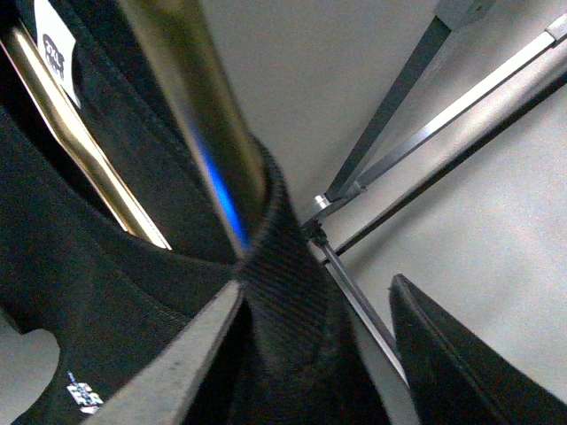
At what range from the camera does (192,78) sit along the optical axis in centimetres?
7.3

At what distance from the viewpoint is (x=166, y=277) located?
10.7cm

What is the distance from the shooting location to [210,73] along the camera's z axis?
73 millimetres

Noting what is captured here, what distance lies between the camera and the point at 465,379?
0.217 ft

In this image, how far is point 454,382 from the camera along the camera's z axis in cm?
7.0

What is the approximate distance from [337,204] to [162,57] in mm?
772

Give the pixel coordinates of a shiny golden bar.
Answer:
(190, 115)

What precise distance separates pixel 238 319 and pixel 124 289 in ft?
0.24

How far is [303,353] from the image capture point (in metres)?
0.07

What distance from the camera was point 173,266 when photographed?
103 millimetres

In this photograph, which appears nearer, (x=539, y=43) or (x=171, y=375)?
(x=171, y=375)

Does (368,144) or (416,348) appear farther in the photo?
(368,144)

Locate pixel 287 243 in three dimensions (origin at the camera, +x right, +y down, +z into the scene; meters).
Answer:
(0.001, 0.005, 0.072)

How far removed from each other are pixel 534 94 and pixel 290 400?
41.98 inches

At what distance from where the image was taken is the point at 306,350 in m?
0.07

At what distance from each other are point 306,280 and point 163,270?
0.175 feet

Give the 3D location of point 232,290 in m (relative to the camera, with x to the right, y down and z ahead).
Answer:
(-0.011, 0.016, 0.076)

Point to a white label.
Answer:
[58, 44]
